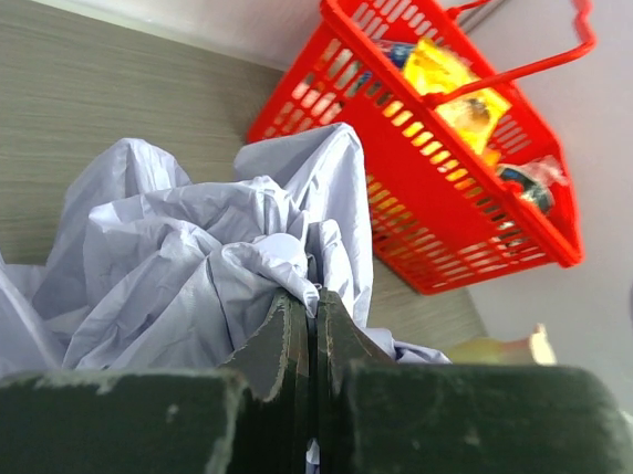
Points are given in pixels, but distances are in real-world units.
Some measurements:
Give me the direct distance from the spot at pixel (12, 218) to the spot at pixel (275, 323). A rough figure will do. Answer in a sentence.
Measured point to point, the spot at pixel (12, 218) and the spot at pixel (275, 323) are 37 cm apart.
Determine whether the umbrella at (177, 255) is positioned at a distance of less than 10 cm from the camera. (Y/N)
N
Along the viewing direction, how far away is the spot at pixel (37, 186)? A rough figure will do. Answer in a sentence.
In this image, the depth of the spot at pixel (37, 186) is roughly 40 cm.
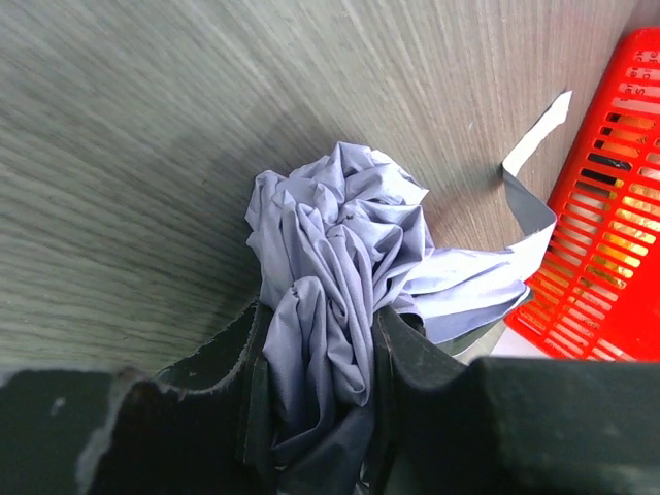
Give me the direct distance from the spot at pixel (543, 432) to the spot at pixel (301, 473). A rough figure will do. Answer in a sentence.
Measured point to point, the spot at pixel (543, 432) and the spot at pixel (301, 473) are 8 cm apart.
Determine whether the spot at pixel (208, 287) is positioned at a distance of less than 30 cm from the camera. (Y/N)
Y
Along the viewing direction, how far away is the spot at pixel (466, 177)? A rough figure will do. Answer in a sentence.
In this image, the depth of the spot at pixel (466, 177) is roughly 26 cm.
